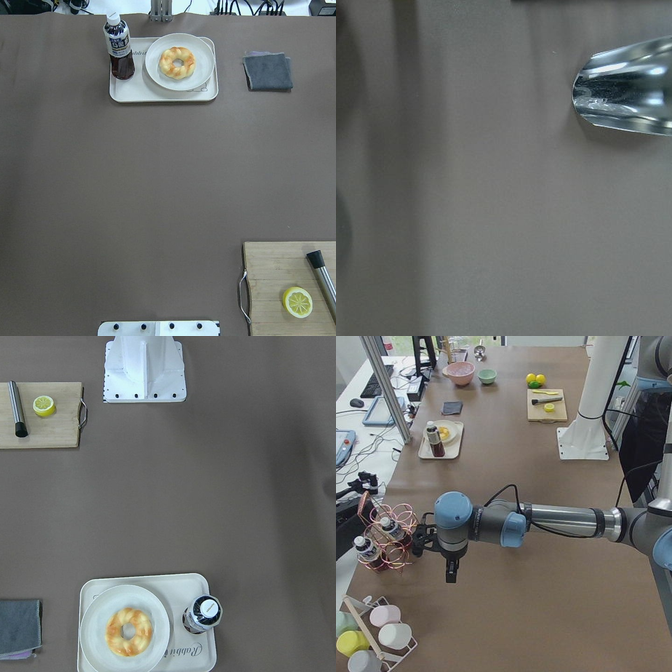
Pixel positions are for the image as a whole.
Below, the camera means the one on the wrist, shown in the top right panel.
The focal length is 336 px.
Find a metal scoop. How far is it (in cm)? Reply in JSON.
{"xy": [652, 85], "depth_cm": 33.2}
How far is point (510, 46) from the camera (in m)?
0.349
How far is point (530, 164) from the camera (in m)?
0.351
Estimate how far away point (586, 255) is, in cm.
35.3
